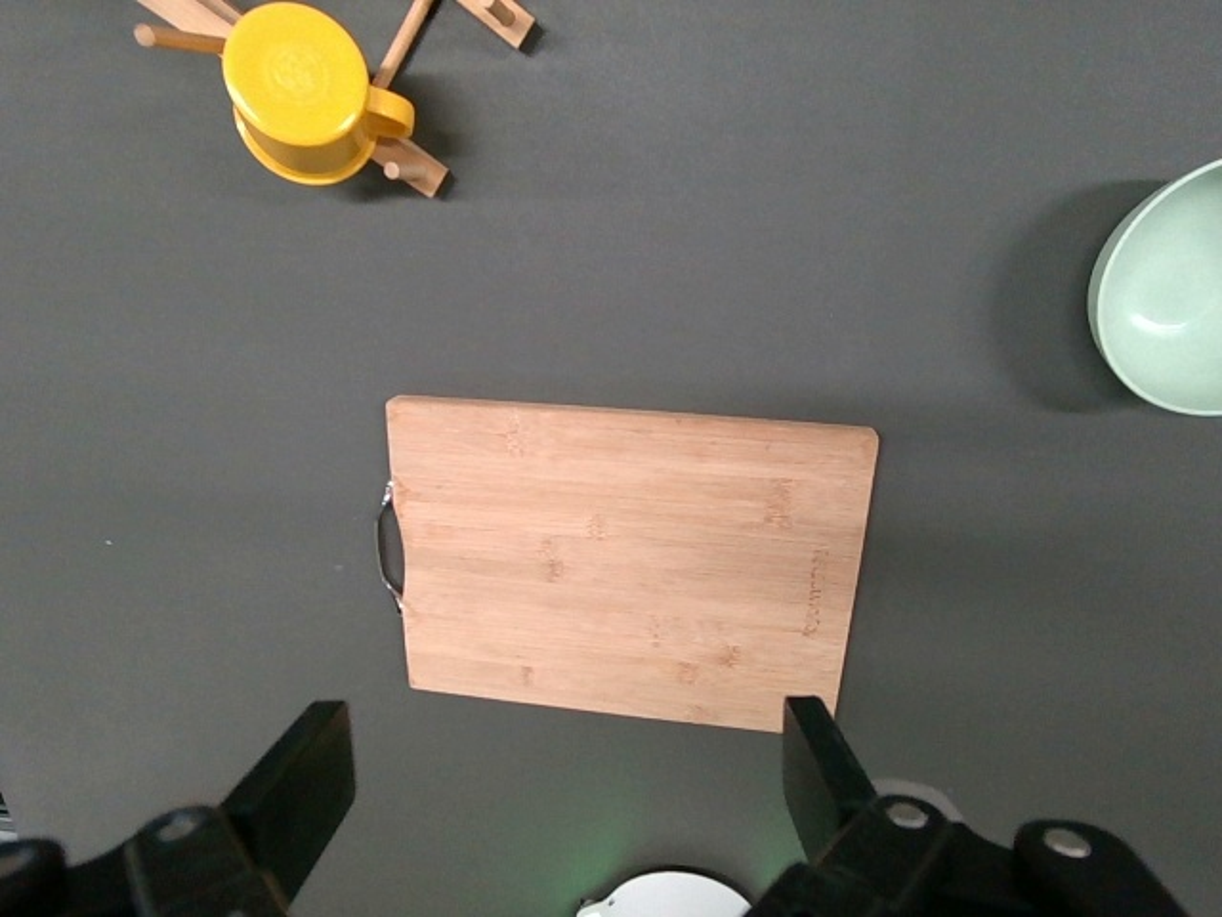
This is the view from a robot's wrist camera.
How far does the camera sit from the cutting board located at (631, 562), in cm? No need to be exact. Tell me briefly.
Estimated at 52 centimeters.
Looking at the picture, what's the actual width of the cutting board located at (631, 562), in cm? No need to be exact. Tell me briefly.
33 centimeters, roughly.
